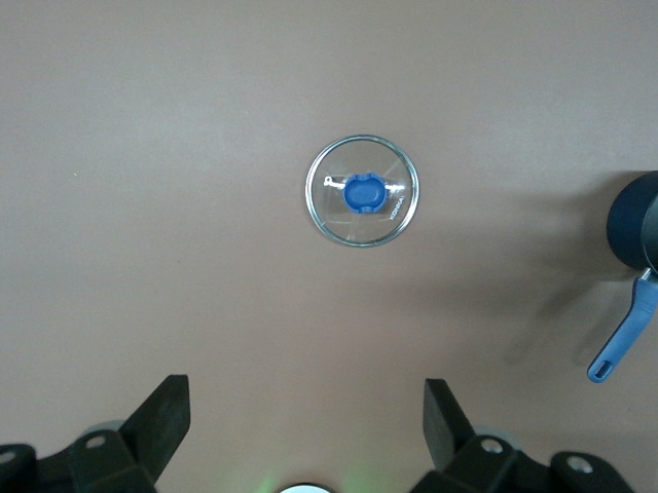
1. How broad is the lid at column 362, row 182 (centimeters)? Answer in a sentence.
From the image, the width of the lid at column 362, row 182 is estimated at 17 centimeters.
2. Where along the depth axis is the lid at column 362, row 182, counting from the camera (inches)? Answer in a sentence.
Measured from the camera, the lid at column 362, row 182 is 22 inches away.
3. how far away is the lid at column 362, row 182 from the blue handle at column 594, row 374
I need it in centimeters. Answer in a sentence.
The blue handle at column 594, row 374 and the lid at column 362, row 182 are 44 centimeters apart.
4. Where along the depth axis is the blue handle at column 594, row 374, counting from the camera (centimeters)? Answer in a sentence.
The distance from the camera to the blue handle at column 594, row 374 is 58 centimeters.
